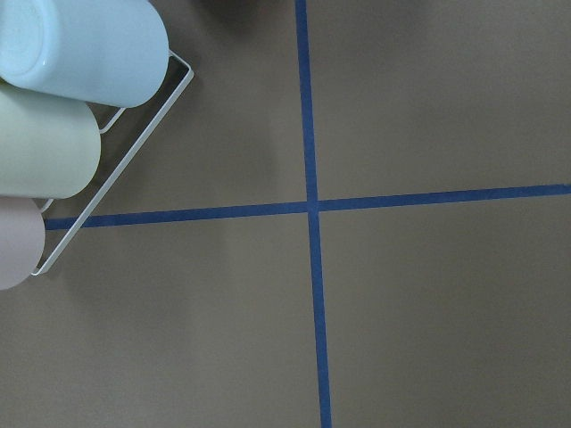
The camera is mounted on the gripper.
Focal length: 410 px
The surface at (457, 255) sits 0.38m from the camera.
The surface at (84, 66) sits 0.23m from the camera.
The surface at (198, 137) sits 0.37m from the camera.
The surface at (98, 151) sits 0.28m from the camera.
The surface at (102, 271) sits 0.37m from the camera.
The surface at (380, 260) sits 0.38m from the camera.
